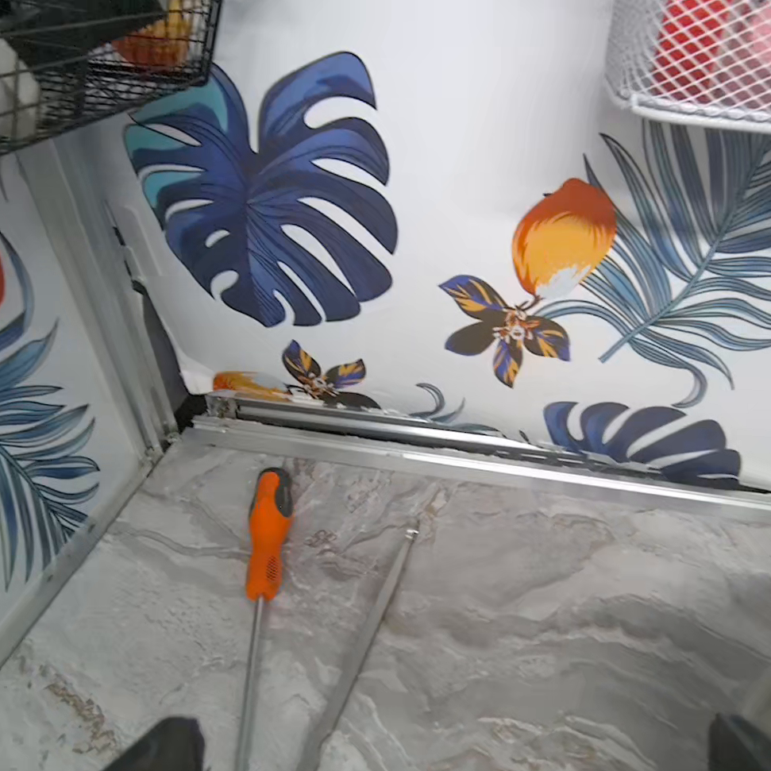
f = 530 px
If rows were numbered upward starting from the bottom edge, which of the orange-handled screwdriver at [266, 540] or the long wrench at [332, 707] would be in a higher-numbered row?
The orange-handled screwdriver
If your eyes travel down the frame, which of the long wrench at [332, 707] or the orange-handled screwdriver at [266, 540] is the final one they meet?
The long wrench
Suppose two copies of the orange-handled screwdriver at [266, 540] slid sideways at the same speed in opposite directions. Which way, left or right, is the one that exits the photo last going?
Right
